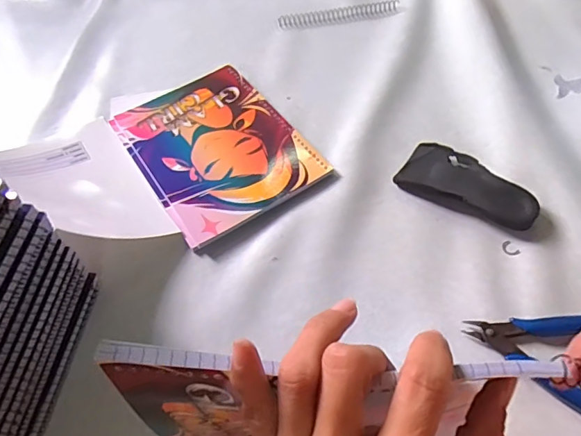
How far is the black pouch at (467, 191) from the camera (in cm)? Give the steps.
Endpoints: (404, 164), (539, 215)
Real size ≈ 13.3 cm
Size in pixels = √((539 − 404)² + (215 − 164)²) = 144 px
Focal length ≈ 440 px
Distance = focal length × real size / size in pixels = 440 × 13.3 / 144 = 40.6 cm
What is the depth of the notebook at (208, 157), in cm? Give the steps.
Endpoints: (179, 86), (261, 213)
Real size ≈ 15.4 cm
Size in pixels = √((261 − 179)² + (213 − 86)²) = 151 px
Distance = focal length × real size / size in pixels = 440 × 15.4 / 151 = 44.9 cm
